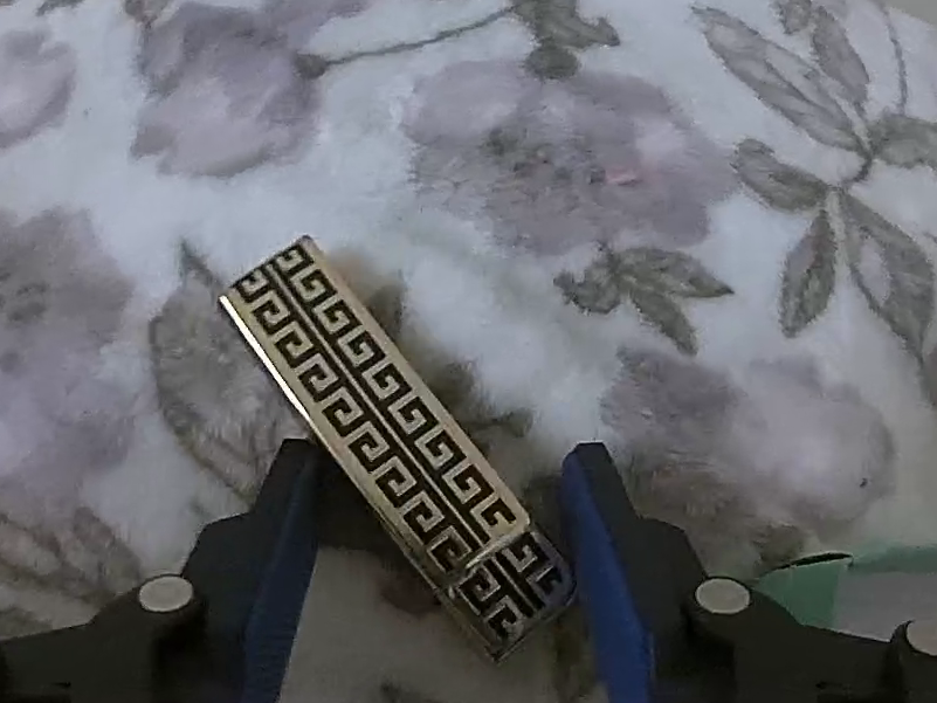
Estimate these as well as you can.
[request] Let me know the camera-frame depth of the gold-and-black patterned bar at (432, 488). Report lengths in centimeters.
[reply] 12 centimeters
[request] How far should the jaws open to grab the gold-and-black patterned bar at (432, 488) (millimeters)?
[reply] 20 millimeters
